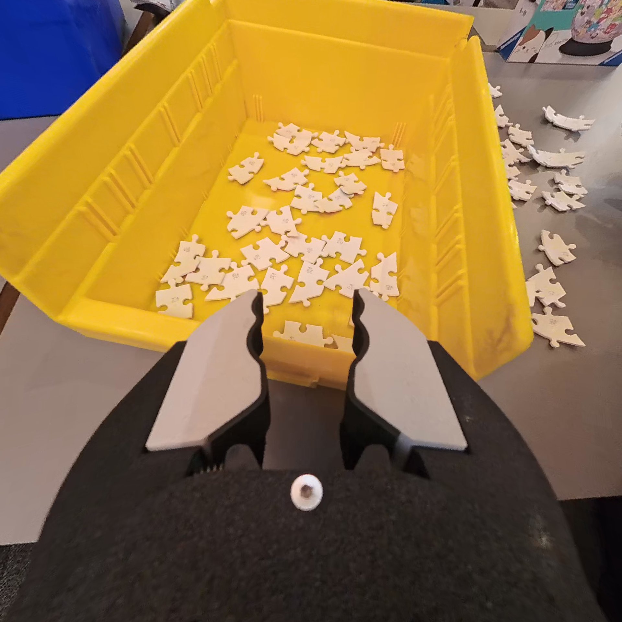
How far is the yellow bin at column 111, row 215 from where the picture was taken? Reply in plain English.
The yellow bin at column 111, row 215 appears at a camera distance of 15.3 cm.

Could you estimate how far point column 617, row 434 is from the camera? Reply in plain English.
The depth of point column 617, row 434 is 17.5 cm.

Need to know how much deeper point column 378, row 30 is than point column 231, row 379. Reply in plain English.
In this image, point column 378, row 30 is behind point column 231, row 379 by roughly 14.5 cm.

